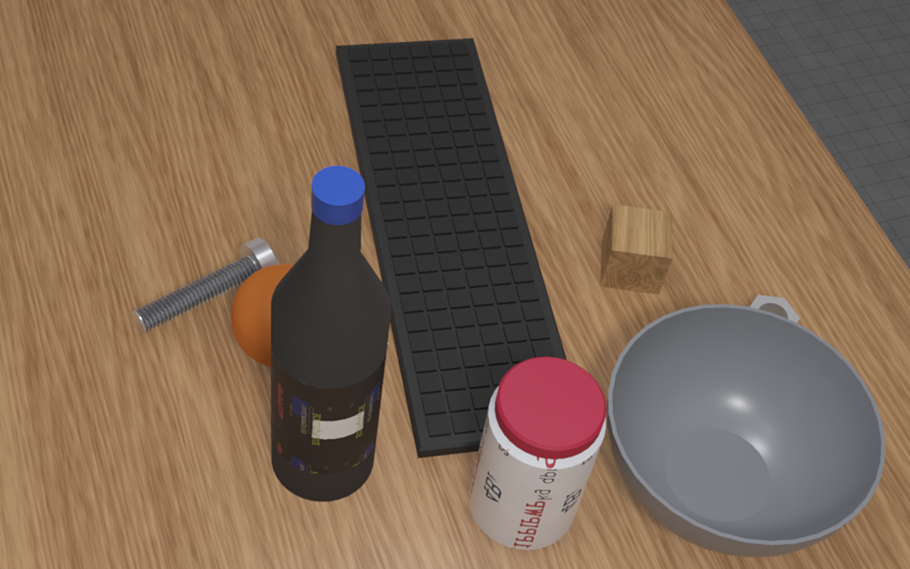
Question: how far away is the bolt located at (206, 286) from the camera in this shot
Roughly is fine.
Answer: approx. 1061 mm

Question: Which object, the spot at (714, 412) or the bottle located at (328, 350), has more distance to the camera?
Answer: the spot at (714, 412)

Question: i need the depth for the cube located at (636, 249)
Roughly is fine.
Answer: approx. 1100 mm

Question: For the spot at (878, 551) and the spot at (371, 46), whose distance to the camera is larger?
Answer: the spot at (371, 46)

